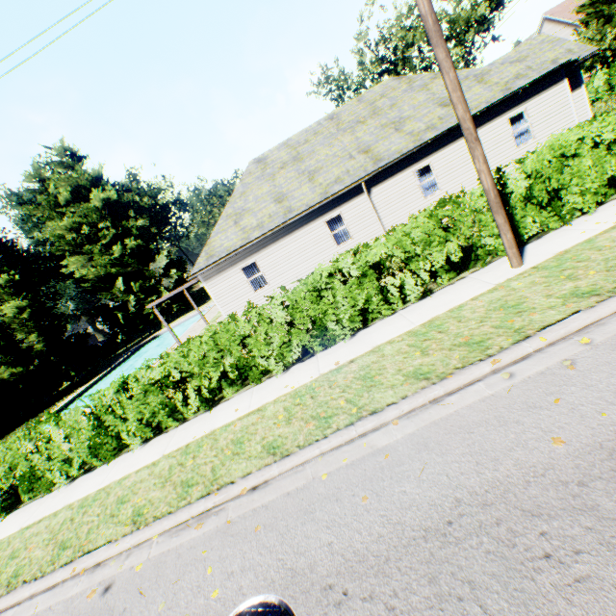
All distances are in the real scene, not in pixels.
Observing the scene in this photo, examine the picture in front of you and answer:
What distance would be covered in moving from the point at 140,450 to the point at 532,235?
11.2m

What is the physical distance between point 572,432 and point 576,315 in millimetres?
2025

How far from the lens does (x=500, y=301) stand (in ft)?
18.2

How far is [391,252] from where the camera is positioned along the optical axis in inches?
277

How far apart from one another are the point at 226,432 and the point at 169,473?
127 centimetres

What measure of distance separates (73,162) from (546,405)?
48881 mm

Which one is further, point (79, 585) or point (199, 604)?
point (79, 585)

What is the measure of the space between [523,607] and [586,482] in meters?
1.15

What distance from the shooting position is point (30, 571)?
544cm

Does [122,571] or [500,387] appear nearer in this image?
[500,387]

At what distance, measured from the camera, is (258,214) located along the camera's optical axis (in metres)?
16.5

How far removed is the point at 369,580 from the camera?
2777 mm

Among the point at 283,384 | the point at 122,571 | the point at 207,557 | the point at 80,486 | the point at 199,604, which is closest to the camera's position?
the point at 199,604

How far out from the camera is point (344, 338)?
761 cm

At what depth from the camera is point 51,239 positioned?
36125 millimetres

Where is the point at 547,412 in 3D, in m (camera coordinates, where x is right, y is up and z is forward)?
(2.61, -1.14, 3.36)

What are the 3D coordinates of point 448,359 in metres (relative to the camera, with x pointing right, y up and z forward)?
(2.20, -0.81, 4.83)

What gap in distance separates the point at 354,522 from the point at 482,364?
268cm

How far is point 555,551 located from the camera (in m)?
2.33

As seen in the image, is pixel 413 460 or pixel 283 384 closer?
pixel 413 460

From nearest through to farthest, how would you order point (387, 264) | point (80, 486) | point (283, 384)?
point (283, 384) → point (80, 486) → point (387, 264)

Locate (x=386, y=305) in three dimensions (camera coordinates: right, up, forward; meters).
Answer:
(1.83, 0.06, 7.20)

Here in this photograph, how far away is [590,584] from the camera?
6.86 feet
